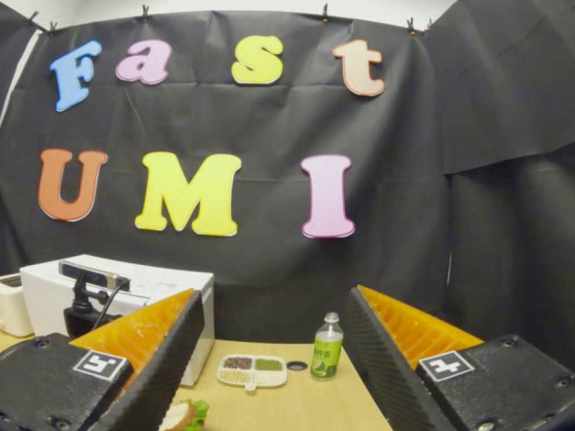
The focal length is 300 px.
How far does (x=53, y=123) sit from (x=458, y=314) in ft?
5.12

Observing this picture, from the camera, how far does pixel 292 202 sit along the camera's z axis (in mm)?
900

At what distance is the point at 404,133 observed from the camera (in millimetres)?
890

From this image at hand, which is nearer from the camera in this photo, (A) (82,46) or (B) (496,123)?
(B) (496,123)

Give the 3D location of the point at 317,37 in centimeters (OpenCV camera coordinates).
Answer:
(13.0, -76.7, 92.9)

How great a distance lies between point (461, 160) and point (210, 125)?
32.44 inches

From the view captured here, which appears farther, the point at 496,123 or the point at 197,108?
the point at 197,108

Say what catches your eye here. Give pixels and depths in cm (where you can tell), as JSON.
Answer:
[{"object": "microwave", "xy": [136, 291]}, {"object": "sandwich", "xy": [177, 423]}, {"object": "divided dish", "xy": [251, 371], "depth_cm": 61.6}]

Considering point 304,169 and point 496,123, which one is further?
point 304,169

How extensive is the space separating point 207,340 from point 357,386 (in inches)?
15.81

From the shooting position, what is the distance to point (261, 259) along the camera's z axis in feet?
2.92

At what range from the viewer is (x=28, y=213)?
75.6 centimetres

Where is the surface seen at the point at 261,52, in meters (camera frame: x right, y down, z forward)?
(-0.087, -0.668, 0.916)

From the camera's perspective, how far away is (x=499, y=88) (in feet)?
1.94

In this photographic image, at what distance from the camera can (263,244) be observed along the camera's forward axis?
0.89 metres

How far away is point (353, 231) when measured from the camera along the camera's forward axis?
2.927ft

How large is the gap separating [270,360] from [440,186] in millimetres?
772

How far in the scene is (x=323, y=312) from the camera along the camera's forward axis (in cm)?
88.7
